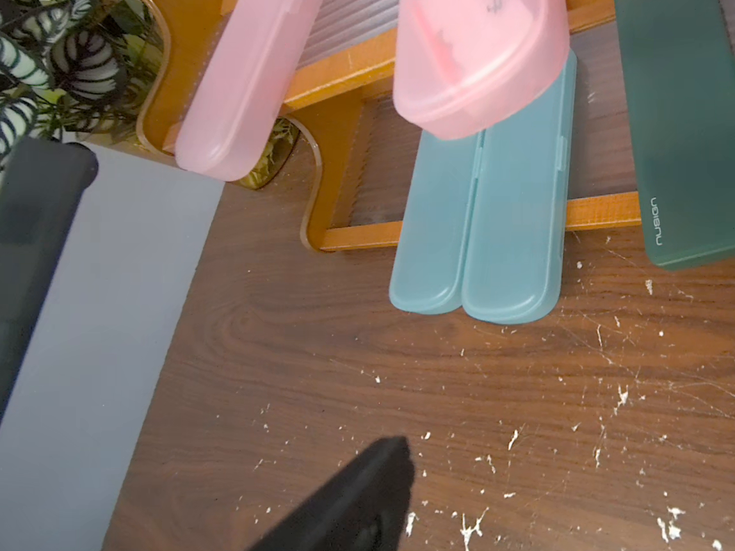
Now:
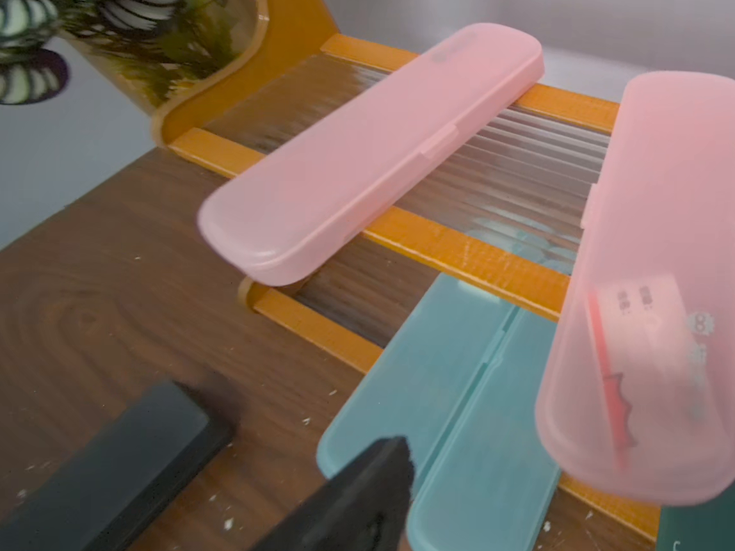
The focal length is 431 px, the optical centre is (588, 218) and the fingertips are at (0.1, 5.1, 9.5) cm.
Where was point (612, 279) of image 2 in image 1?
out of view
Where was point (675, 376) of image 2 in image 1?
out of view
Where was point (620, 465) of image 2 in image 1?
[454, 87]
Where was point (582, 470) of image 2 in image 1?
[430, 111]
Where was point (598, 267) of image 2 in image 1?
out of view
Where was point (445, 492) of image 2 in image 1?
[480, 273]
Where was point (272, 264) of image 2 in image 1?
[222, 155]
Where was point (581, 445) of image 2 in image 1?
[426, 97]
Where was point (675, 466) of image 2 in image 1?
[488, 56]
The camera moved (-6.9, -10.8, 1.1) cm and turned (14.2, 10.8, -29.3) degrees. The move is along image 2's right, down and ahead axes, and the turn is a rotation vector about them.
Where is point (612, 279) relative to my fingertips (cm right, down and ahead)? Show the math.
In image 1: out of view, so can't triangulate
Estimated depth ≈ 18.4 cm
Right of the camera ≈ 1.0 cm
Down from the camera ≈ 2.4 cm
From the fingertips = (right, down, depth) - fingertips = (1.0, 2.4, 18.4) - (0.1, 5.1, 9.5) = (0.9, -2.7, 8.9) cm
Between the fingers? no
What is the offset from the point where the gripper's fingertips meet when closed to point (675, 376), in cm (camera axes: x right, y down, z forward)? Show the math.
In image 1: out of view, so can't triangulate
Estimated depth ≈ 15.6 cm
Right of the camera ≈ 3.1 cm
Down from the camera ≈ 5.3 cm
From the fingertips = (right, down, depth) - fingertips = (3.1, 5.3, 15.6) - (0.1, 5.1, 9.5) = (3.0, 0.2, 6.1) cm
Between the fingers? no
